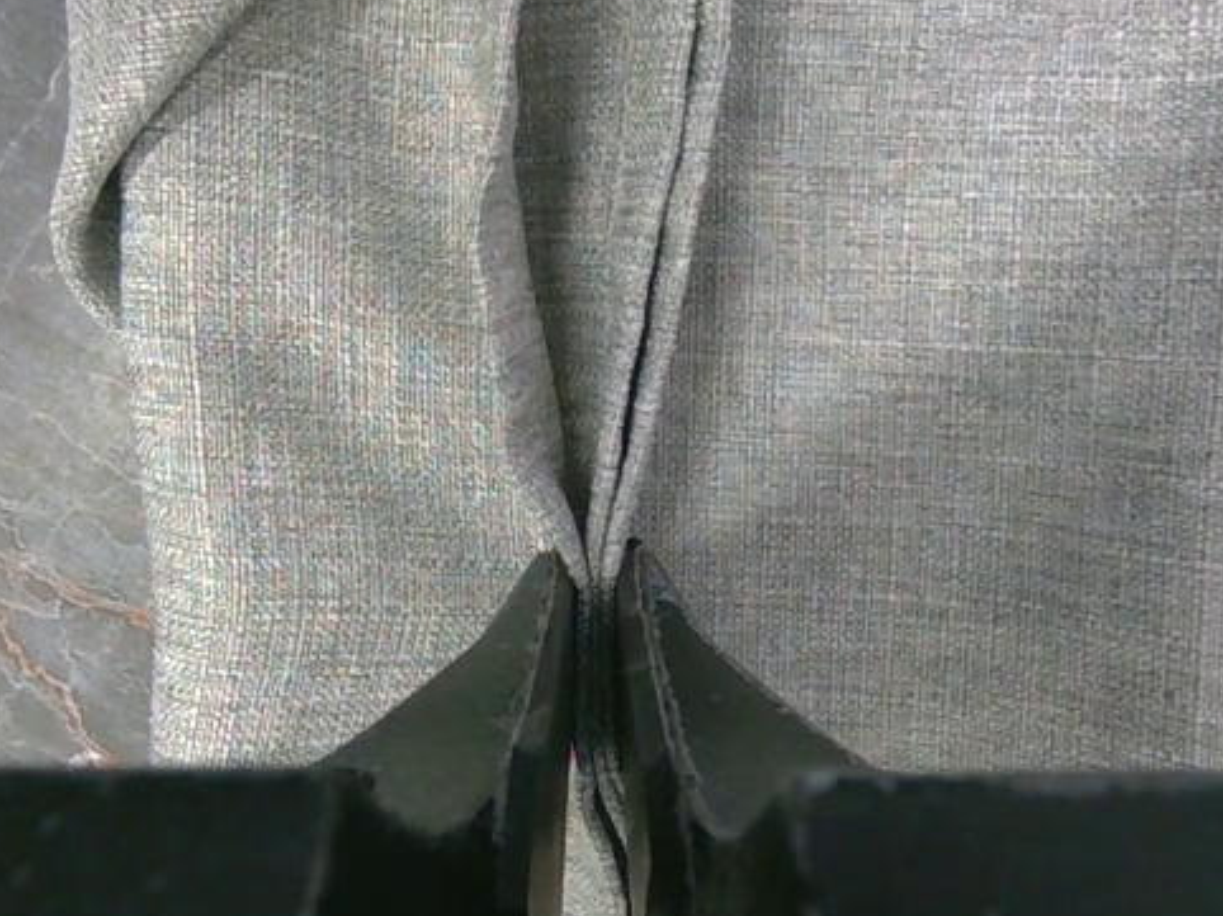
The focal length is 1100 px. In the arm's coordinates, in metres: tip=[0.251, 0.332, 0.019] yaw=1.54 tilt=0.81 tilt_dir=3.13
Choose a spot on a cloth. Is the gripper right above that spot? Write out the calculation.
Cloth: at (706, 194)
Where the gripper would land: (599, 559)
Error right in the picture ≈ 0.014 m
Error up in the picture ≈ 0.051 m
Picture right, in the arm's axes = (cos(yaw), sin(yaw)) = (cos(1.54), sin(1.54)) = (0.031, 1.000)
Picture up, in the arm's axes = (-sin(yaw), cos(yaw)) = (-1.000, 0.031)
Move = error right · picture right + error up · picture up = 0.014 · (0.031, 1.000) + 0.051 · (-1.000, 0.031) = (-0.051, 0.016) m
Target = tip + move = (0.251, 0.332) + (-0.051, 0.016) = (0.200, 0.348) m
Distance to move = √((-0.051)² + 0.016²) = 0.053 m
Lined up (within 0.02 m)? 0.053 ≥ 0.02, so no
